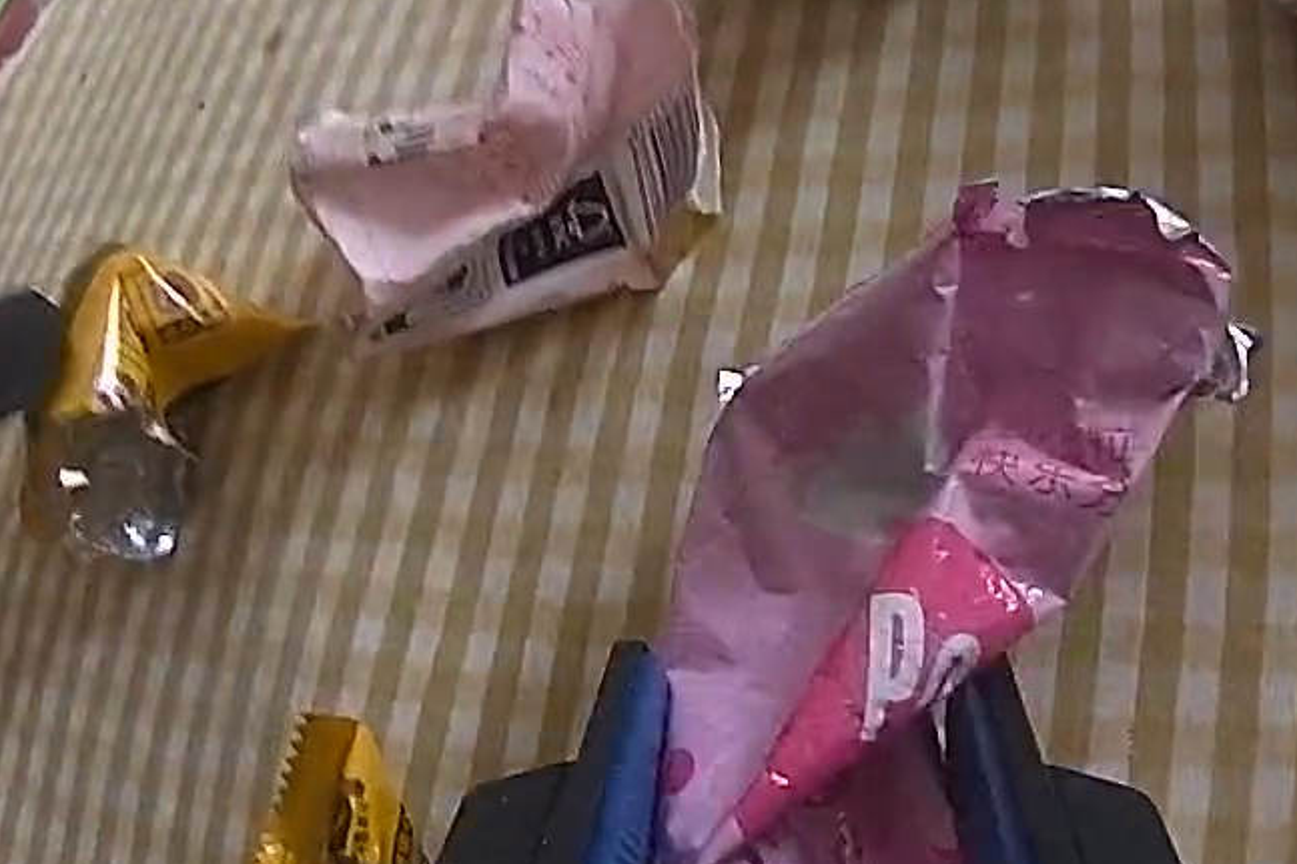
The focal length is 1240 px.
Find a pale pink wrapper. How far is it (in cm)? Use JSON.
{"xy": [520, 157], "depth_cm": 17.6}
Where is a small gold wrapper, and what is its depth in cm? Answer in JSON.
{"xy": [329, 838], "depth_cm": 15.2}
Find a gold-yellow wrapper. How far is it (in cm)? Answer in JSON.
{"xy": [139, 397], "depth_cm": 18.5}
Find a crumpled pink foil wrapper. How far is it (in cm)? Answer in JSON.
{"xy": [961, 417], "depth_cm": 11.7}
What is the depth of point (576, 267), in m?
0.188
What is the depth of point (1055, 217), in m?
0.118
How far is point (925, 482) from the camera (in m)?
0.115
